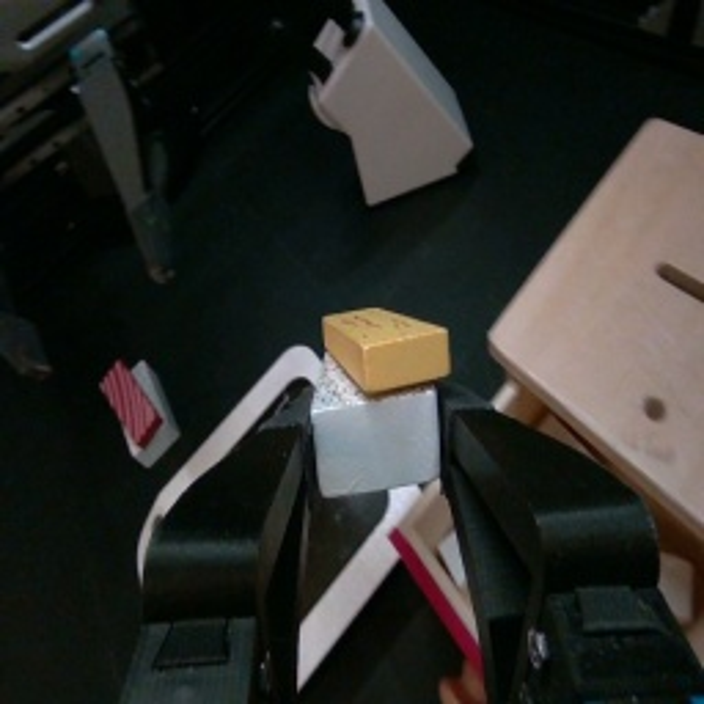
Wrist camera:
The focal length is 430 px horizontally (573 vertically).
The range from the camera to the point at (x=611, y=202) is 6 inches.
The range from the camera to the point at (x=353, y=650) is 8 inches.
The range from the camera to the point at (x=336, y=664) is 8 inches.
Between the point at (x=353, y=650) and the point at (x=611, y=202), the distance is 7 inches.
